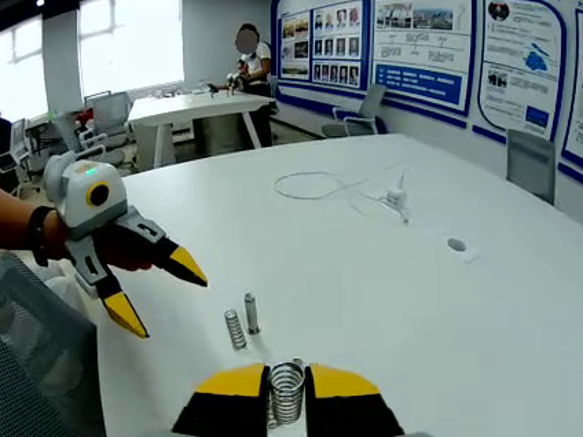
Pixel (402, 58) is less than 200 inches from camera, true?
Yes.
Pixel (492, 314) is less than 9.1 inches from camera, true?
No.
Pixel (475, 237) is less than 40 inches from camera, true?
Yes.
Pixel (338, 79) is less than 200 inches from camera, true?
Yes.
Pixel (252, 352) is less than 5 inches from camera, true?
No.
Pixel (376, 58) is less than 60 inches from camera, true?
No.
